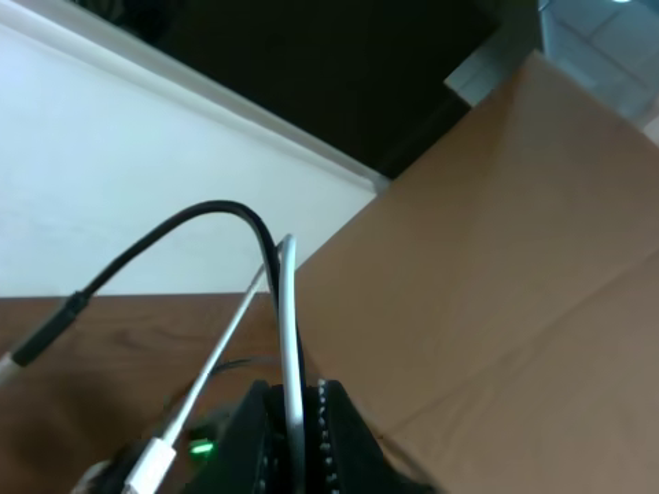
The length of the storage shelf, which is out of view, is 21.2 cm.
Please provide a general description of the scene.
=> The photo shows a tilted view of black and light-coloured cables rising in front of a brown surface and a white panel. A large tan panel fills much of the right side, and a dark area is visible at the top. A small green light glows near the bottom, beside dark parts at the lower edge.
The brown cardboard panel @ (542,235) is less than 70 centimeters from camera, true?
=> no
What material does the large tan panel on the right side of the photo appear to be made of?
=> Cardboard or wood
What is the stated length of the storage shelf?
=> 21.2 cm
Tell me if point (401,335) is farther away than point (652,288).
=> yes
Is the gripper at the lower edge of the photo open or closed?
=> The gripper appears to be closed, as its dark jaws are close together.
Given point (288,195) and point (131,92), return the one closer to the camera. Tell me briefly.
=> Point (131,92) is closer.
